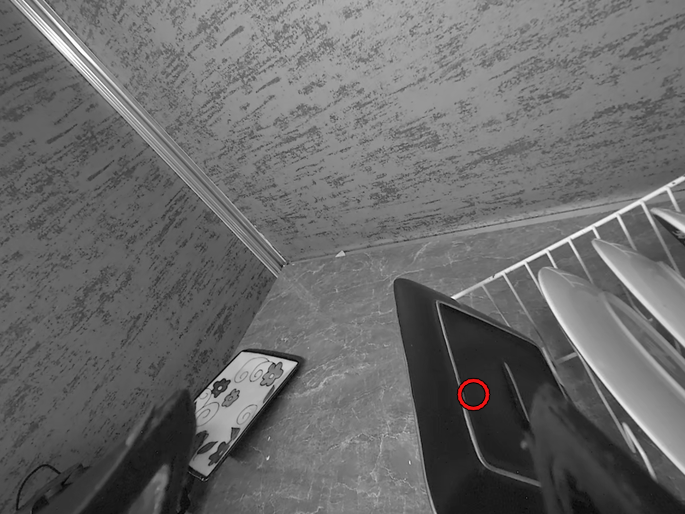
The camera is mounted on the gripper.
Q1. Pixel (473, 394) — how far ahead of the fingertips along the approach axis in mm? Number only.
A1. 121

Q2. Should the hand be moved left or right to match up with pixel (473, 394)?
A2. right

